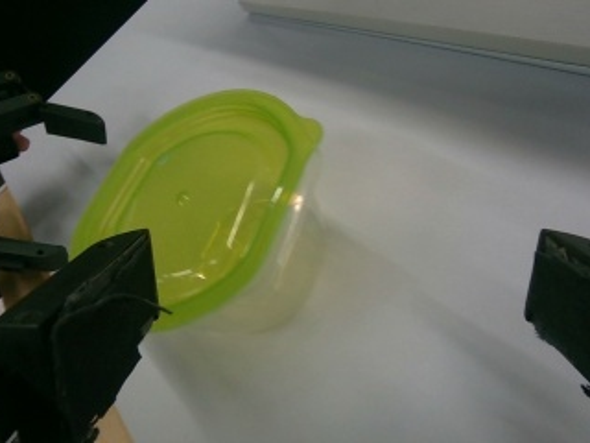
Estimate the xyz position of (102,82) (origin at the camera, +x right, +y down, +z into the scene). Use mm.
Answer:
(-186, -134, 388)

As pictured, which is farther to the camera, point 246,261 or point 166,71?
point 166,71

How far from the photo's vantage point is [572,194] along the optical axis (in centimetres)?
14.7

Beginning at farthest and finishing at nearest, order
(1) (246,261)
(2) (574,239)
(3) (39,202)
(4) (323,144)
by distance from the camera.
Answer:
1. (3) (39,202)
2. (4) (323,144)
3. (1) (246,261)
4. (2) (574,239)

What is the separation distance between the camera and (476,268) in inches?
5.94

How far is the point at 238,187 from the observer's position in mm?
158

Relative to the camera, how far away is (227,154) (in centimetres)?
16.9

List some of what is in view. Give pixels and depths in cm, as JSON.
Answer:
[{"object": "lime-green lid", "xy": [200, 198], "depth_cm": 16.5}]

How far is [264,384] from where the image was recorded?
0.167 metres

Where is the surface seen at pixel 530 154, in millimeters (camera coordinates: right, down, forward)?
(97, -28, 163)

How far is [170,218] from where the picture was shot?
0.167m

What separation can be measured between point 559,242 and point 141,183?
0.163 m

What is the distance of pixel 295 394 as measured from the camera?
0.522 ft

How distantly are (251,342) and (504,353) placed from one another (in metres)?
0.102

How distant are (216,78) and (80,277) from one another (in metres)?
0.261

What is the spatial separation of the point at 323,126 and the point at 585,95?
0.403ft

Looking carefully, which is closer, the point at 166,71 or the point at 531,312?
the point at 531,312

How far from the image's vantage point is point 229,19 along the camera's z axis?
339 mm
